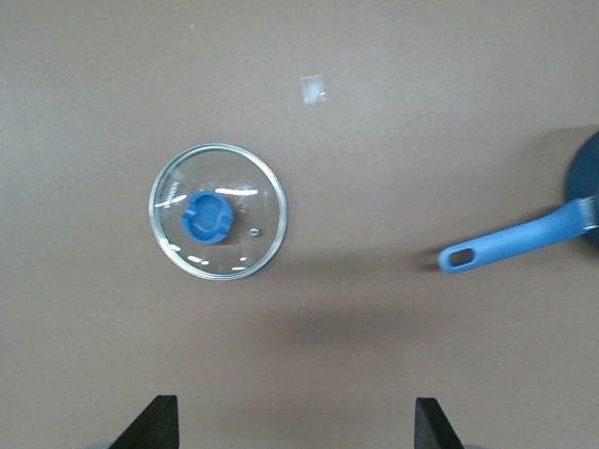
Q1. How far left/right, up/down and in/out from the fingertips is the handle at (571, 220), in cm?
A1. Right 26.7 cm, then up 7.4 cm, then forward 25.9 cm.

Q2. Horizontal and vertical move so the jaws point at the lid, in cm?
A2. Left 11.1 cm, then up 9.5 cm.

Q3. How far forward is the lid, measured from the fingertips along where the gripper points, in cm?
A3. 30.6 cm.

